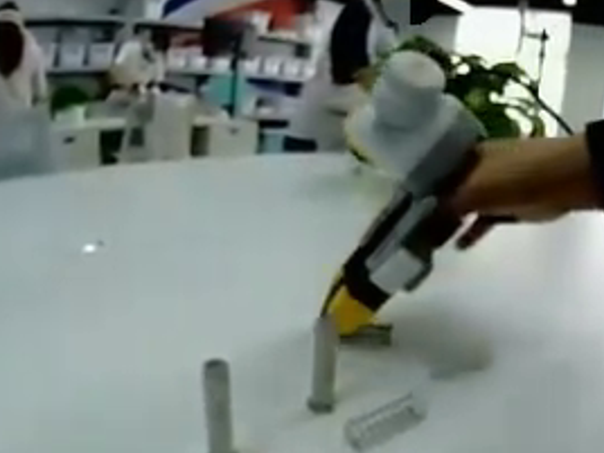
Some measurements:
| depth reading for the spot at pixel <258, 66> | 5053 mm |
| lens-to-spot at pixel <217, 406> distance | 200 mm |
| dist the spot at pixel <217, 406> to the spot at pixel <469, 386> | 179 mm |
